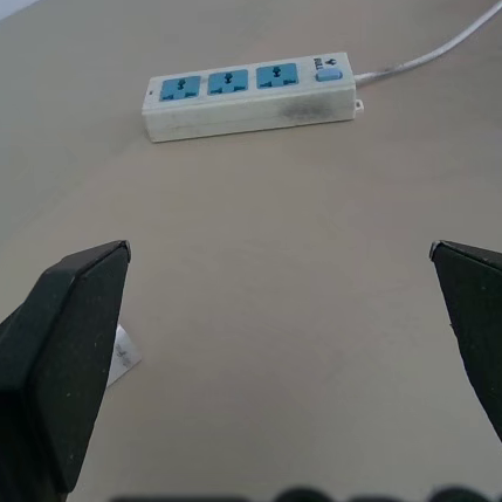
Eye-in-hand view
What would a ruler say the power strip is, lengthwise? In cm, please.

17.1

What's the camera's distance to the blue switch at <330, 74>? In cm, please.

36.8

